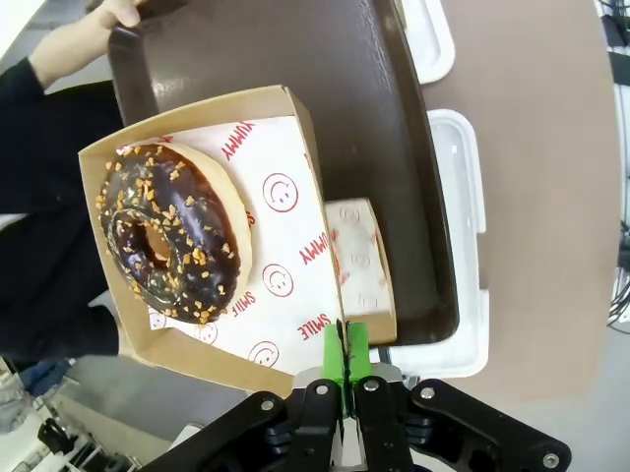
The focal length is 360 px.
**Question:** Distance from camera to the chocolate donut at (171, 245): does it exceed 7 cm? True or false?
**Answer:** True

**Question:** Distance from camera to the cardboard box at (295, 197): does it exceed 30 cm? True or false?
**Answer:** False

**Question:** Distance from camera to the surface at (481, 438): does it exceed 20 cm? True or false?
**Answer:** False

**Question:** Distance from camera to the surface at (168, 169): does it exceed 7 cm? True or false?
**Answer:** True

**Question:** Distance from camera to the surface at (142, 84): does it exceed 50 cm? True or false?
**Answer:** False

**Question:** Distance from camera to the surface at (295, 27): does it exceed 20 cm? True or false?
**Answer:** True

